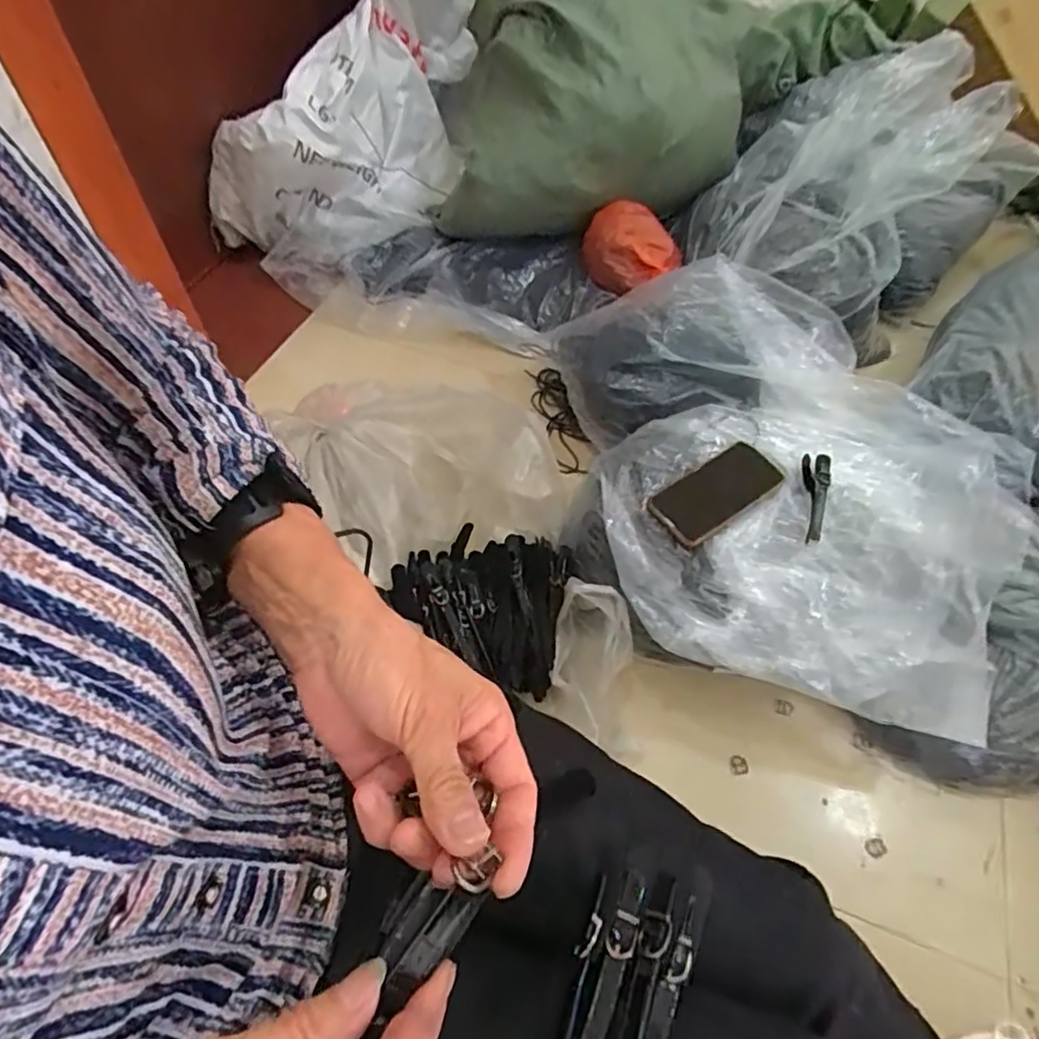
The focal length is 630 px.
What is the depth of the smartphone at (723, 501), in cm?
74.5
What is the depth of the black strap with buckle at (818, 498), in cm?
76.2
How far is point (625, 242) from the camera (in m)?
1.004
